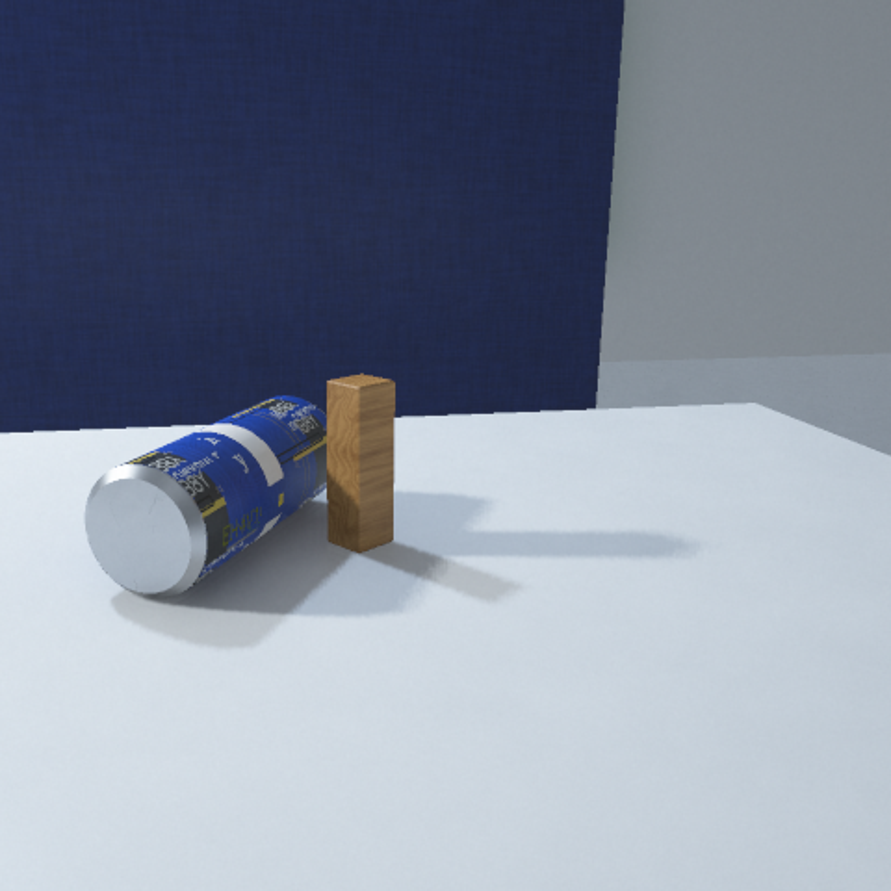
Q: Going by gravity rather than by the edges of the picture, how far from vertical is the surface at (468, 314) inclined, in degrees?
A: approximately 0 degrees
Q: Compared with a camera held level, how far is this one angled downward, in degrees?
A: approximately 15 degrees
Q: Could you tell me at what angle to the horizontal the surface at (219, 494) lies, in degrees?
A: approximately 61 degrees
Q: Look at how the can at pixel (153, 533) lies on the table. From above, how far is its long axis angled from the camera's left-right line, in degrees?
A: approximately 73 degrees
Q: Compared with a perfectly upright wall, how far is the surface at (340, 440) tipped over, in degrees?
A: approximately 0 degrees
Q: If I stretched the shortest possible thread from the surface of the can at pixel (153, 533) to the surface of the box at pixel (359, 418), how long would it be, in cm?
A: approximately 1.4 cm
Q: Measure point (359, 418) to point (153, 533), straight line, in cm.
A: approximately 9.6 cm
